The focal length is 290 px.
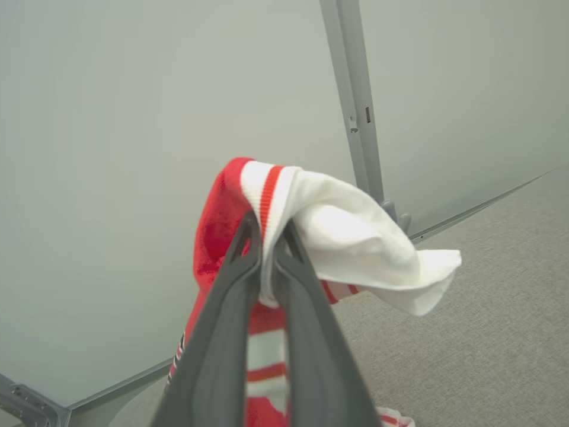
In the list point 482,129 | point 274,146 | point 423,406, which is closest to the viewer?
point 423,406

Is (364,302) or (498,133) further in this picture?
(498,133)

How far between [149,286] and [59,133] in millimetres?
309

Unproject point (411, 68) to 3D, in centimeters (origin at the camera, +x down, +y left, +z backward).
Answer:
(-29.3, -25.5, -58.9)

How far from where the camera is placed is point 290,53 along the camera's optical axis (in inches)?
18.84

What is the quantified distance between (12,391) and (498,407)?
79.8cm

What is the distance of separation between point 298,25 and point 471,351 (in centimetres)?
52.2

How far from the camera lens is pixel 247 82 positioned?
1.526 feet

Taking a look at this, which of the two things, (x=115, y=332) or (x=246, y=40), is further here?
(x=115, y=332)

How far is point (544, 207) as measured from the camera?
0.513 m

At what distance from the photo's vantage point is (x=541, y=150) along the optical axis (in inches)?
30.81

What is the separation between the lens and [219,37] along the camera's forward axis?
1.380ft

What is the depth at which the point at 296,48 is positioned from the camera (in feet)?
1.578

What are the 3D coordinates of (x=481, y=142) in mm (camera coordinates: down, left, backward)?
(-182, -505, -768)

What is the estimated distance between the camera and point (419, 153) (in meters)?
0.691

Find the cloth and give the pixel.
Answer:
[352,238]

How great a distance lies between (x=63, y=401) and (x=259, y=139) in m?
0.692

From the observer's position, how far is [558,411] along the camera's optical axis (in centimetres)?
28.9
